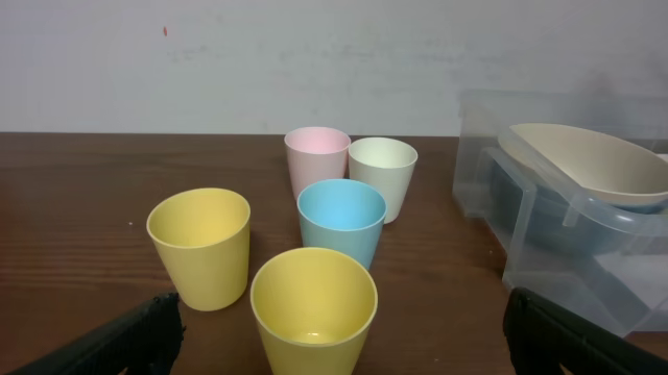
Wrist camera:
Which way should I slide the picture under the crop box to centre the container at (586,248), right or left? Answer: Left
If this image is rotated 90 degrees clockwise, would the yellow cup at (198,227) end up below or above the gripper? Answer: Above
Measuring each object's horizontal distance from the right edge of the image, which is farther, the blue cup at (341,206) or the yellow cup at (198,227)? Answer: The yellow cup
